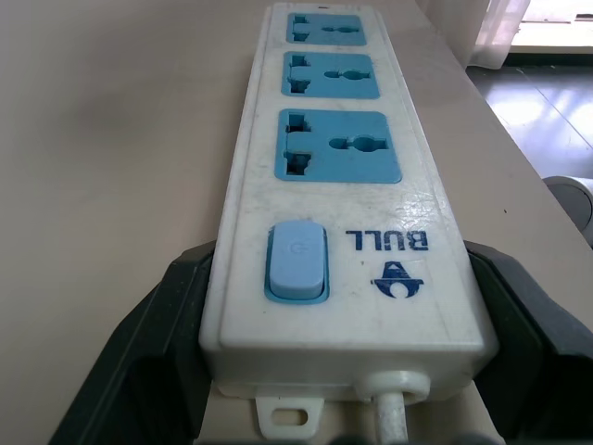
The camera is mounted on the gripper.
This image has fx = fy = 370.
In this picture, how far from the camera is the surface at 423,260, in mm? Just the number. 78
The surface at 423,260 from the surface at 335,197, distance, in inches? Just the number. 1.0
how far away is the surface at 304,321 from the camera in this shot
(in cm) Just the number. 6.8
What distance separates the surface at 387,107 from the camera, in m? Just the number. 0.117
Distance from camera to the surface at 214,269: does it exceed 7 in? Nope
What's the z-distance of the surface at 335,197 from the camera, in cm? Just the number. 8.9
